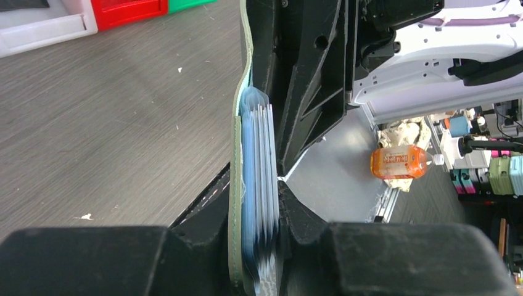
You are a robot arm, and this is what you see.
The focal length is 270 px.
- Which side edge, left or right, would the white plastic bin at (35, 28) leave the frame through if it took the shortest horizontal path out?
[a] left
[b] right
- [a] left
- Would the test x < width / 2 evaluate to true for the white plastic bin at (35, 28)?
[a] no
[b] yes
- [b] yes
